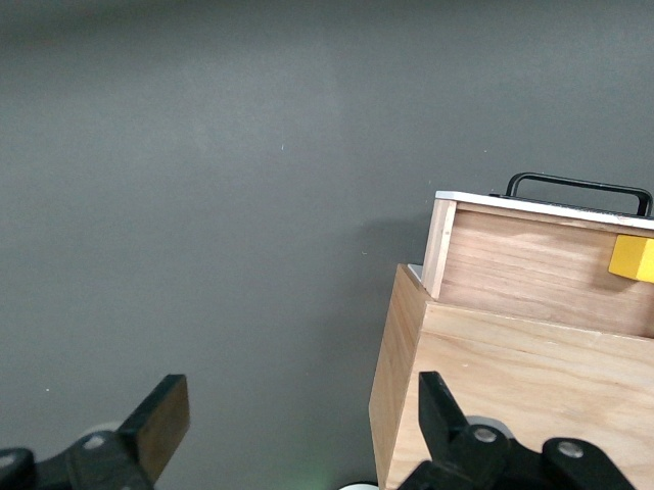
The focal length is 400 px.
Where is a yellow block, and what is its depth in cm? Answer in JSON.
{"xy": [632, 260], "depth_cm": 45.9}
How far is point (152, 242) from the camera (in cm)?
63.2
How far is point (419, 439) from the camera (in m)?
0.45
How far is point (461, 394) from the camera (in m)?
0.44
